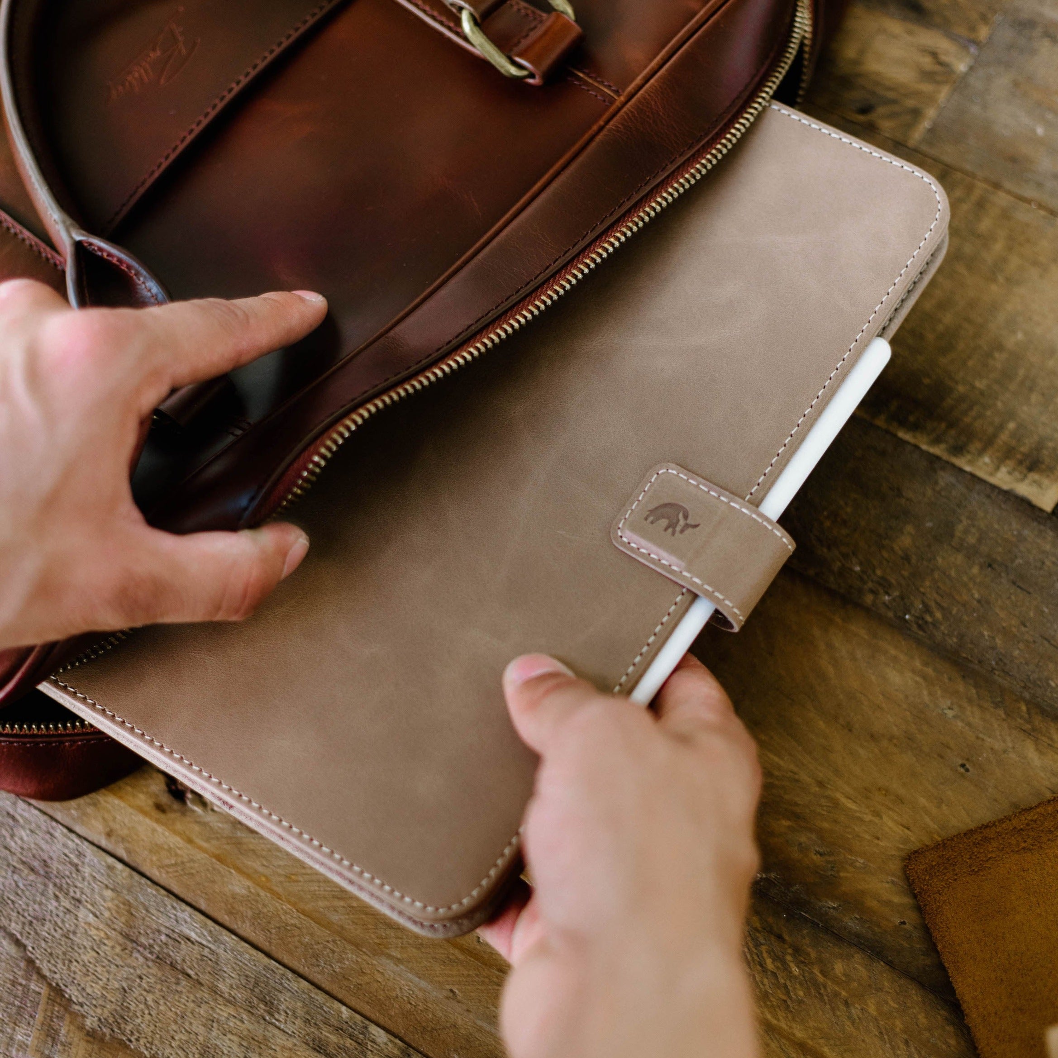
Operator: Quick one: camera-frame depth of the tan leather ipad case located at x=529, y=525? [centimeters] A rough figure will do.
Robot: It's 28 centimeters away.
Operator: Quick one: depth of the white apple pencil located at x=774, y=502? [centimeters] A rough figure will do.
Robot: It's 28 centimeters away.
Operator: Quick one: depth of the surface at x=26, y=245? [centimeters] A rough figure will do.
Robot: It's 31 centimeters away.
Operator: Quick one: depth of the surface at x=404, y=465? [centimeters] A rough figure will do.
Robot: It's 29 centimeters away.
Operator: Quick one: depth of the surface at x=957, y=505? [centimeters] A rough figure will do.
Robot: It's 36 centimeters away.
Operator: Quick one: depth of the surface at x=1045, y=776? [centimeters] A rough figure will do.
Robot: It's 34 centimeters away.
